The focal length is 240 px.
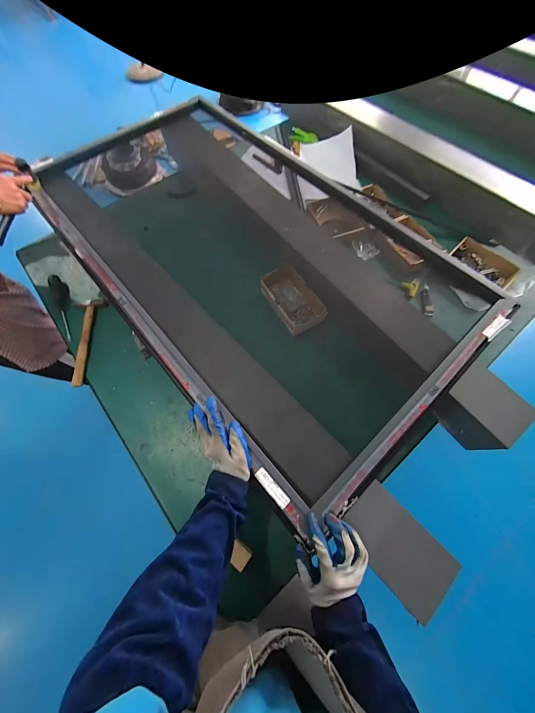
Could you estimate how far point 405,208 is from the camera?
0.87 metres

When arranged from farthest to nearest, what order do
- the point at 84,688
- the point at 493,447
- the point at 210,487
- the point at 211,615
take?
the point at 493,447, the point at 210,487, the point at 211,615, the point at 84,688

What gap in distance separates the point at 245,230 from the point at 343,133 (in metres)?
0.52

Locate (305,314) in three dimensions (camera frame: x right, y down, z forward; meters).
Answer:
(0.108, -0.119, 0.690)

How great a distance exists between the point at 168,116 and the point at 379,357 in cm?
112.8

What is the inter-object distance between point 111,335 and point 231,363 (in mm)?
403

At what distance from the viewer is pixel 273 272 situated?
2.271 feet

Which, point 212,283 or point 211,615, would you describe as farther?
point 212,283

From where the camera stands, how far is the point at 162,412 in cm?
61.2

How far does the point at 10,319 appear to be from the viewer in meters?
0.73

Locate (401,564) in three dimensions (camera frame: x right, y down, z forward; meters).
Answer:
(0.231, 0.357, 0.420)

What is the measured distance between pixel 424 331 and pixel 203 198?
0.84m

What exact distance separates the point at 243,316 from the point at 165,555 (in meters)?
0.74

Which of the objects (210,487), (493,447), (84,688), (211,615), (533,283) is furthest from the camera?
(533,283)

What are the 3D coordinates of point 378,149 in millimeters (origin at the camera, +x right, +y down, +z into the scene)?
(406, -756, 891)

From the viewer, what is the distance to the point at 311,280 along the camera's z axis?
0.68 meters

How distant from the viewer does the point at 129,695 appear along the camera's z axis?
214 millimetres

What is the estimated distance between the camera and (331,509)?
407mm

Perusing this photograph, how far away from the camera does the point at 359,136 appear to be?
900 millimetres

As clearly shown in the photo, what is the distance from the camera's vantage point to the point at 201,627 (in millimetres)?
301

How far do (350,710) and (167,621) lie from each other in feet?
0.64

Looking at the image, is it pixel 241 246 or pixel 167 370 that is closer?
pixel 167 370

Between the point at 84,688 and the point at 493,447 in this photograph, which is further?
the point at 493,447
